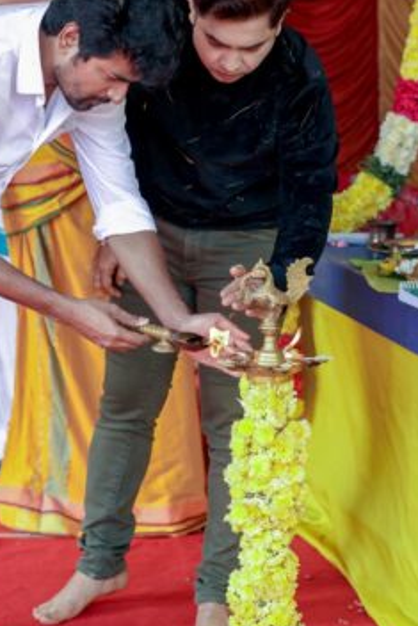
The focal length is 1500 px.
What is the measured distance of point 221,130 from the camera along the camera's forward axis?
2.83 meters

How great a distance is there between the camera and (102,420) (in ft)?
10.4

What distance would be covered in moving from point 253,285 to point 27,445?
4.61 ft

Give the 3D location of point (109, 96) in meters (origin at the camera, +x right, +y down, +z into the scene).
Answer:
(-0.15, -0.33, 2.29)

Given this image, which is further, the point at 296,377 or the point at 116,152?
the point at 296,377

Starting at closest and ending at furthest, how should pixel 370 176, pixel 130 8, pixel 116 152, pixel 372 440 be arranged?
pixel 130 8 < pixel 116 152 < pixel 372 440 < pixel 370 176

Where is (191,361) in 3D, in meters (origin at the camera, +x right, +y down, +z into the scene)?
(-0.04, 0.12, 3.75)

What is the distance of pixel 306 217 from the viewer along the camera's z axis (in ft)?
9.32

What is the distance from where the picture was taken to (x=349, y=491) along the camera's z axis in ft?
11.6

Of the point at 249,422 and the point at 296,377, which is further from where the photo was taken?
the point at 296,377

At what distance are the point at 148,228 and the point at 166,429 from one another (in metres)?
1.11

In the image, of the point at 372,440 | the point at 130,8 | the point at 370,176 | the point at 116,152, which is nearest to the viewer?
the point at 130,8

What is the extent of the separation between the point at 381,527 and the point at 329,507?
35cm

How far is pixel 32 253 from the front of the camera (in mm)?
3663

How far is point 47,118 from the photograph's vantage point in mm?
2505

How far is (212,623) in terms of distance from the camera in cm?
302

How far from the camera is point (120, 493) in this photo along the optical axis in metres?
3.16

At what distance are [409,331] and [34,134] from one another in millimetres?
1007

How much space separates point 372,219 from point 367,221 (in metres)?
0.04

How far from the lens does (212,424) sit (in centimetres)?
309

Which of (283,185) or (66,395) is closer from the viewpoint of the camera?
(283,185)

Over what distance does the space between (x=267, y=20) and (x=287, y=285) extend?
0.48m

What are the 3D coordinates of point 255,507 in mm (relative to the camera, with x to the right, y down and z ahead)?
(77, 324, 2501)
